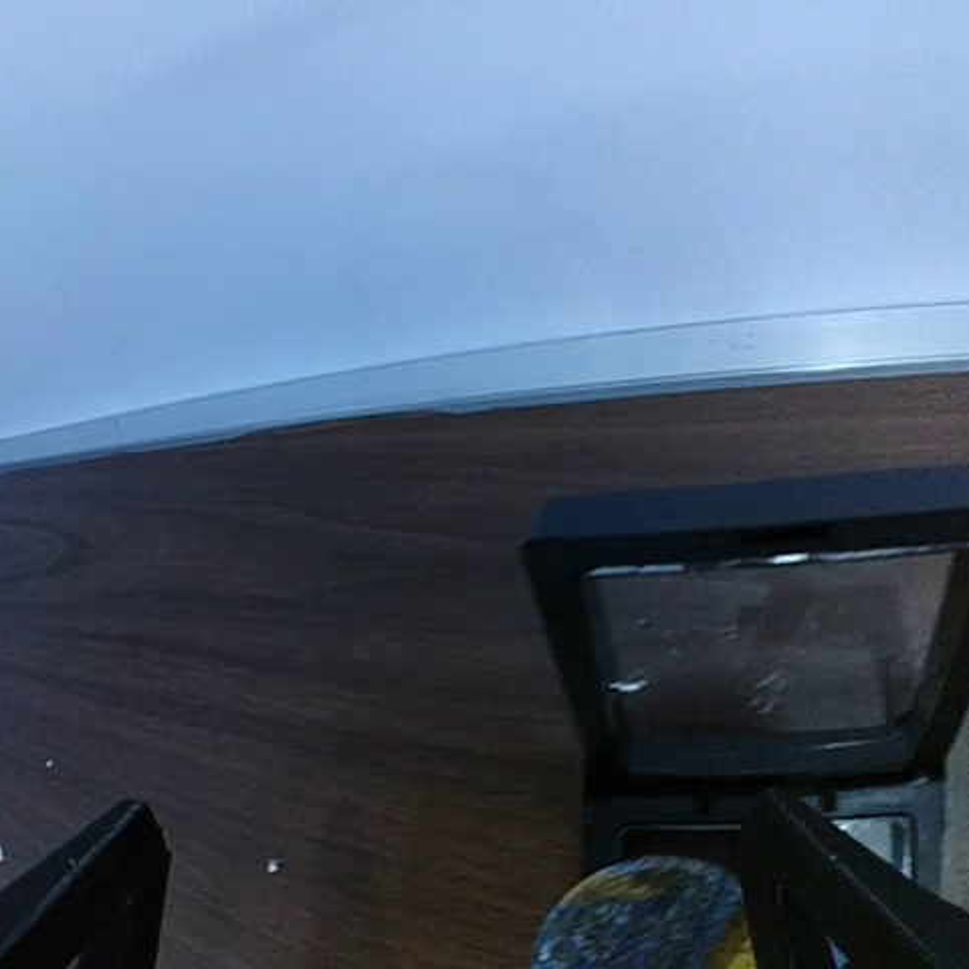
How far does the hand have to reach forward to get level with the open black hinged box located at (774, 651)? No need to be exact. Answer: 1 cm more.
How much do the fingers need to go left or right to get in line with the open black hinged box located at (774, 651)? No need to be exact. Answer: It's 5 cm right.
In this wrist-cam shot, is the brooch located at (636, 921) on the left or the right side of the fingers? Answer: Right, judging by the image.
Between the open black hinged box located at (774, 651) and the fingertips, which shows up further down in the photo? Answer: In the photo, the fingertips appear further down.
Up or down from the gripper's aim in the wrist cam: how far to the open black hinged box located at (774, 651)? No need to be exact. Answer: 3 cm up in the wrist view.
